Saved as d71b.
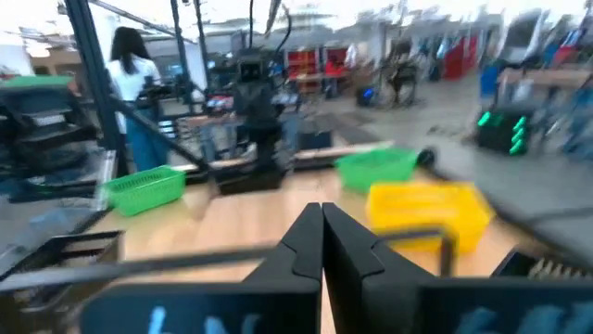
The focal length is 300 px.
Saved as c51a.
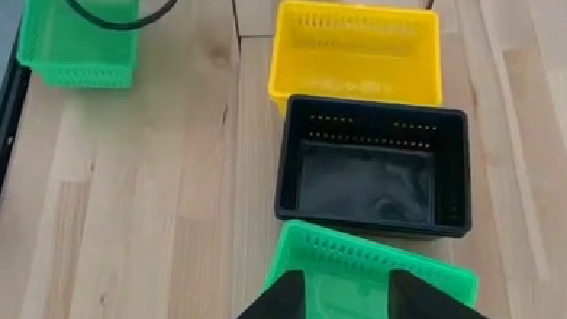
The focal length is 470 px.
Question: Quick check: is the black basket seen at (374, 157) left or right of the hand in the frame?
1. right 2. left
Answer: 1

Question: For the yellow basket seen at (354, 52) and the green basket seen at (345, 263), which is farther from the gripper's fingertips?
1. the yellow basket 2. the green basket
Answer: 1

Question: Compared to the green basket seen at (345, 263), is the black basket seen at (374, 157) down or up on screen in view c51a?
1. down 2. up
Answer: 2

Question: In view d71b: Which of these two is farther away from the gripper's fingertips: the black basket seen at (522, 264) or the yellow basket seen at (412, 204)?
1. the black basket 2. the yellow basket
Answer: 2

